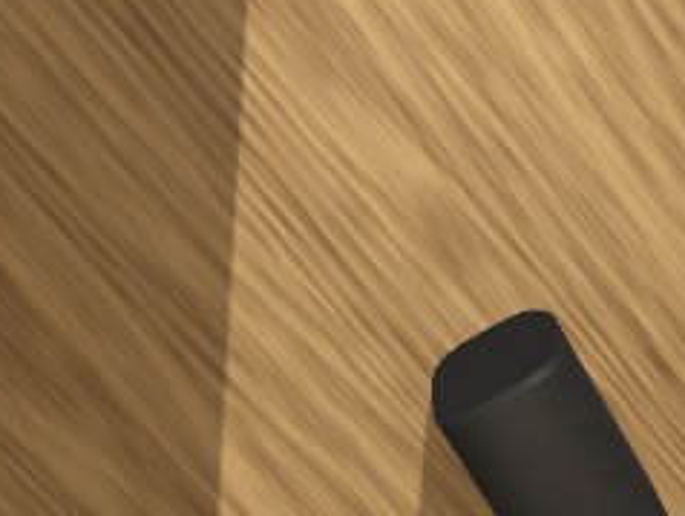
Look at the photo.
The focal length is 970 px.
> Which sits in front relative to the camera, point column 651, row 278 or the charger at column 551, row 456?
the charger at column 551, row 456
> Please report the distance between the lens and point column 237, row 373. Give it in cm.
approx. 21.4 centimeters
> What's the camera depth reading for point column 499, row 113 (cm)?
approx. 19.6 centimeters
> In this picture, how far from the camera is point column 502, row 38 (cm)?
approx. 19.2 centimeters
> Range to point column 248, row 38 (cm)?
approx. 19.6 centimeters
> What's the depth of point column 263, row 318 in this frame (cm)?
approx. 21.0 centimeters
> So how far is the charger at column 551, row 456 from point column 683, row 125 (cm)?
approx. 7.3 centimeters
